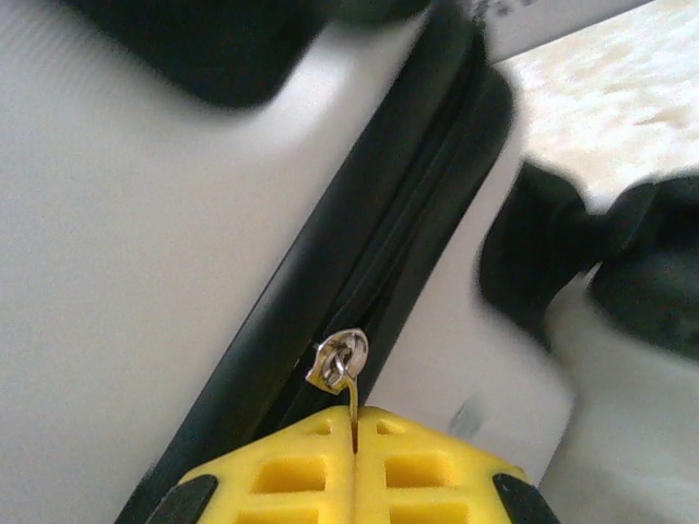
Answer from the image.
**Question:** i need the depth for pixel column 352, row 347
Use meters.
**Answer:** 0.082 meters

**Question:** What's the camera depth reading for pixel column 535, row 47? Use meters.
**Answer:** 0.366 meters

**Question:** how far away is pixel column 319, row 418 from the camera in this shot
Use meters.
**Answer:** 0.084 meters

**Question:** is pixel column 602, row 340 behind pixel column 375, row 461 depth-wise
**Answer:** yes

